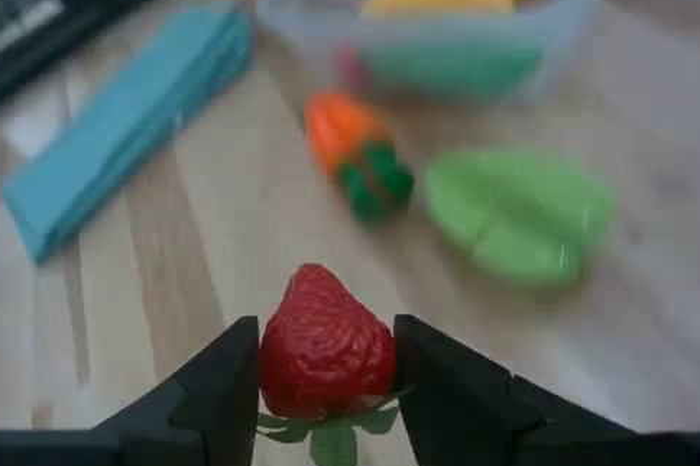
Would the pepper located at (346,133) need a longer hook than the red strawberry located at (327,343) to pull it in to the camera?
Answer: yes
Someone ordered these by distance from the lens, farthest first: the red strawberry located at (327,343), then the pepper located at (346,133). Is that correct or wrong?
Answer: wrong
